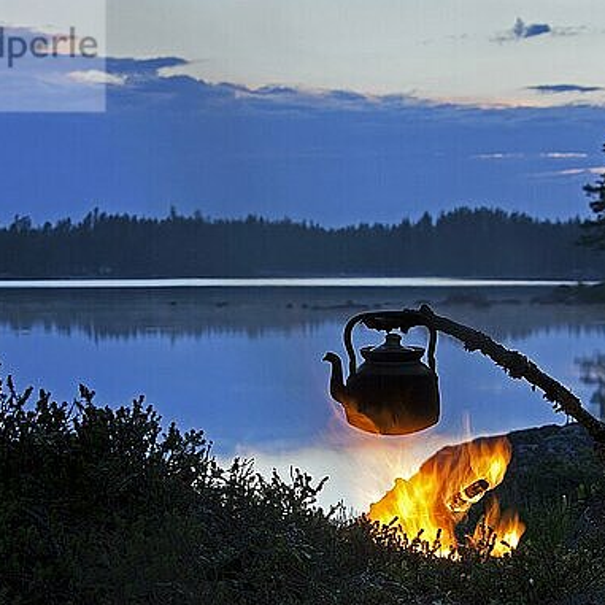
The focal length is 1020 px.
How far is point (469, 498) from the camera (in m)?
5.98
